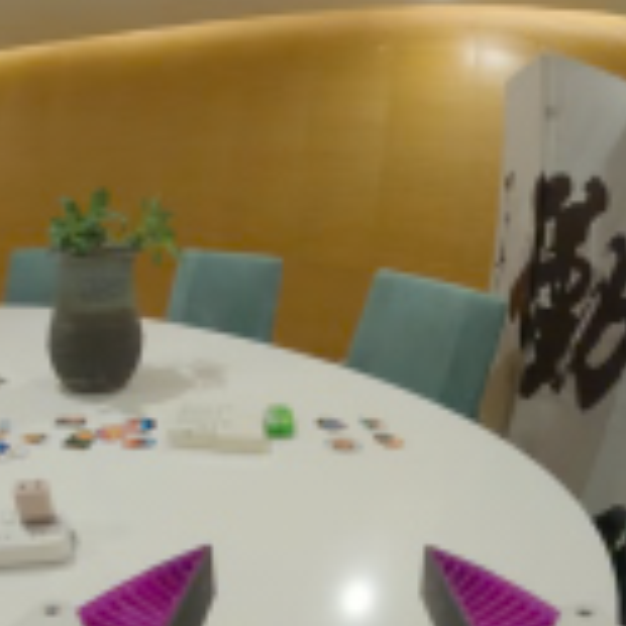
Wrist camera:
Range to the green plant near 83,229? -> Around 69.7 cm.
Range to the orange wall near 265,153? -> Around 281.8 cm.
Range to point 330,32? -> Around 255.3 cm.
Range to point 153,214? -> Around 84.5 cm.
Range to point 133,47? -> Around 271.8 cm.
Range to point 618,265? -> Around 122.2 cm.
